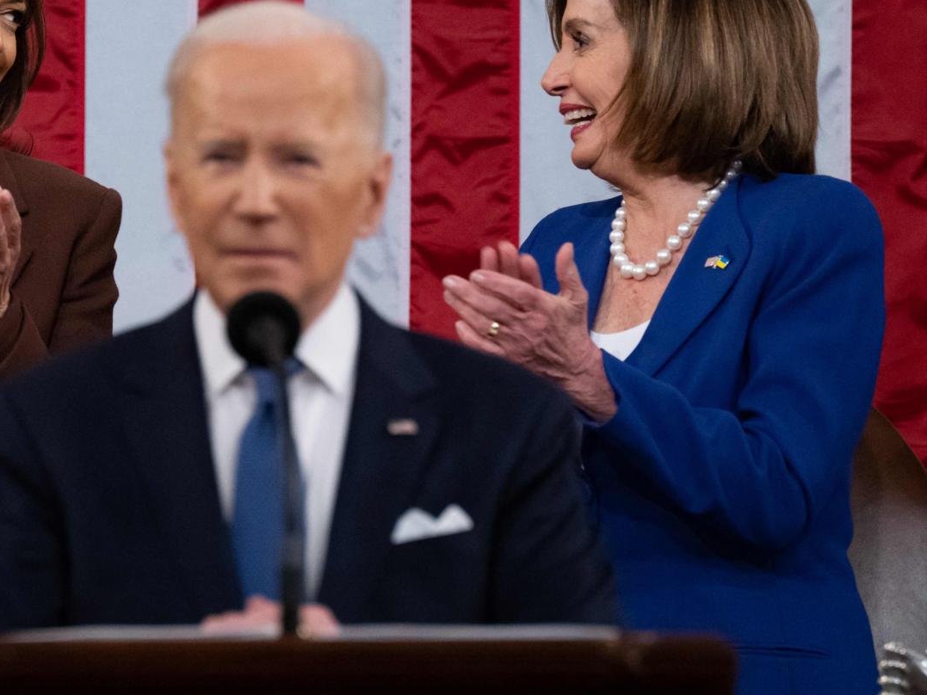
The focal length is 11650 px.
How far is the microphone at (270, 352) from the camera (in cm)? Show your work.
Edges: (274, 293), (281, 633)
Physical size across the line of sight ≈ 20.5 cm
Size in pixels = √((281 - 274)² + (633 - 293)²) = 340 px
Depth = focal length × physical size / size in pixels = 11650 × 20.5 / 340 = 702.4 cm
